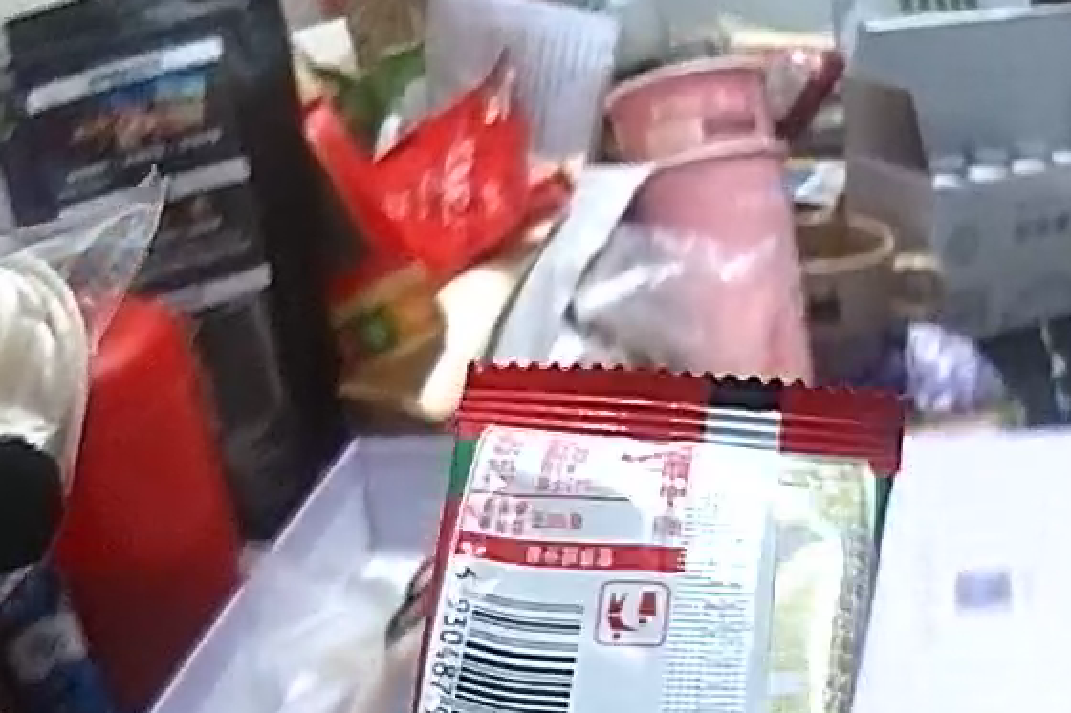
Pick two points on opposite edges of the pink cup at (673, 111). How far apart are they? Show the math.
Real size ≈ 8.3 cm
Endpoints: (606, 125), (769, 92)
Size in the image = √((769 − 606)² + (125 − 92)²) = 166 px
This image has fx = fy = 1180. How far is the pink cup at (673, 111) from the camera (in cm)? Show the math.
Depth = focal length × real size ÷ size in the image = 1180 × 8.3 ÷ 166 = 59.0 cm
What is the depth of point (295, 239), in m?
0.50
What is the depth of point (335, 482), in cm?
49.9
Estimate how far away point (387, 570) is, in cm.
52.7
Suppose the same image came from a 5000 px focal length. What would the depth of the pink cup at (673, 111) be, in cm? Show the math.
Depth = focal length × real size ÷ size in the image = 5000 × 8.3 ÷ 166 = 250.0 cm
